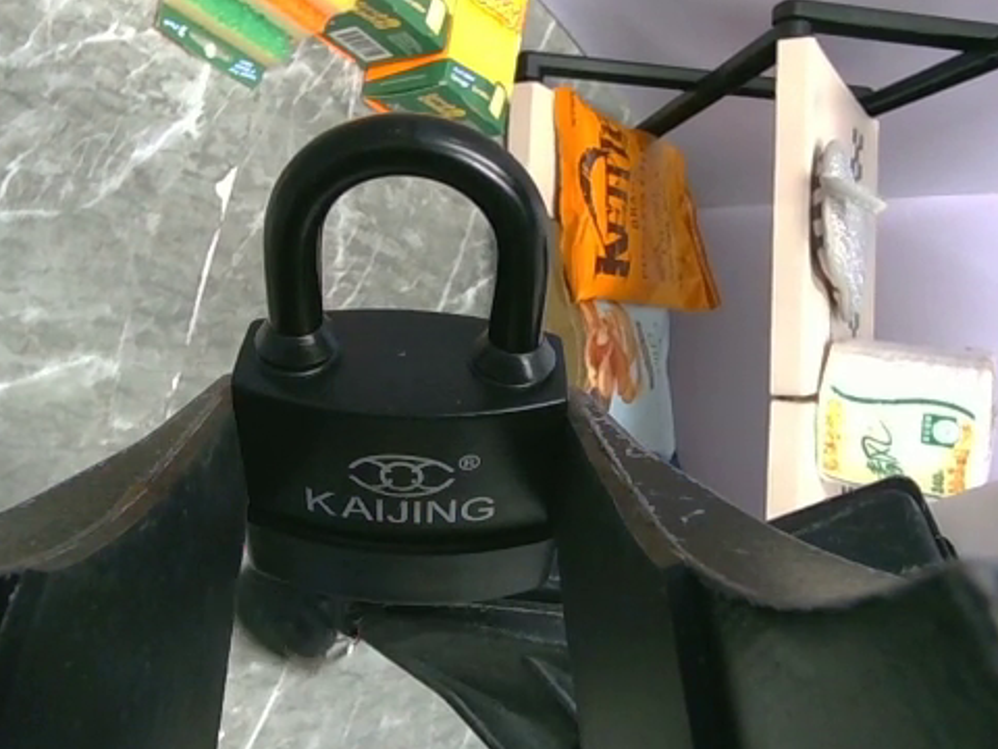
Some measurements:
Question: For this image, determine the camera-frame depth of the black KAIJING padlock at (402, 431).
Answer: 4.8 in

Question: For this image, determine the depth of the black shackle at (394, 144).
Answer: 4.3 in

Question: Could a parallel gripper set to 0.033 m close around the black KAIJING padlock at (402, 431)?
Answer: No

